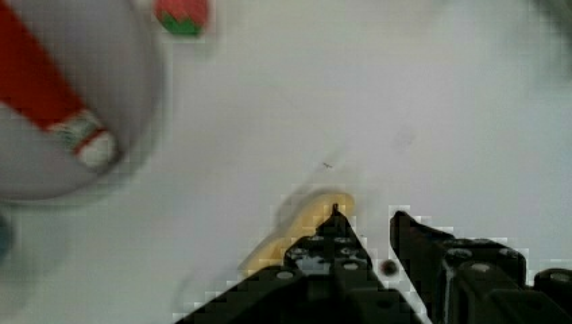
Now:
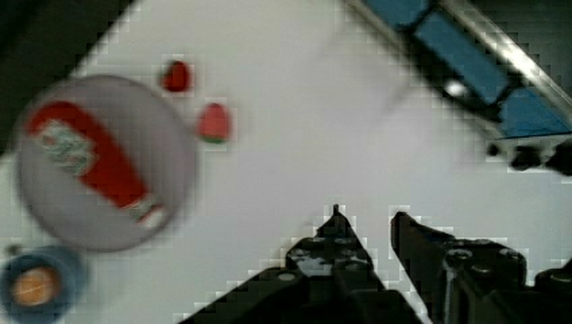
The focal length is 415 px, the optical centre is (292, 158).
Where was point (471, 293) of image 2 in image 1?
on the gripper
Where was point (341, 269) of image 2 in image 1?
on the gripper
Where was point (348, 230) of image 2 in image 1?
on the gripper
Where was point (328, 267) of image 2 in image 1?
on the gripper
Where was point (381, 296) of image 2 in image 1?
on the gripper
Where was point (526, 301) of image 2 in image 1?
on the gripper
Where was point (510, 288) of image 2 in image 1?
on the gripper
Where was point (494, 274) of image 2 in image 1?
on the gripper
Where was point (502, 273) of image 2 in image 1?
on the gripper
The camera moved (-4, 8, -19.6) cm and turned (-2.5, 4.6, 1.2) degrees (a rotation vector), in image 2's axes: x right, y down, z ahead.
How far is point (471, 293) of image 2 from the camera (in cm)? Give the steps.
In image 1: it moves with the camera, so can't triangulate
Depth ≈ 11.2 cm
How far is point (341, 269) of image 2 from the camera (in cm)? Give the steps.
In image 1: it moves with the camera, so can't triangulate
Depth ≈ 11.2 cm
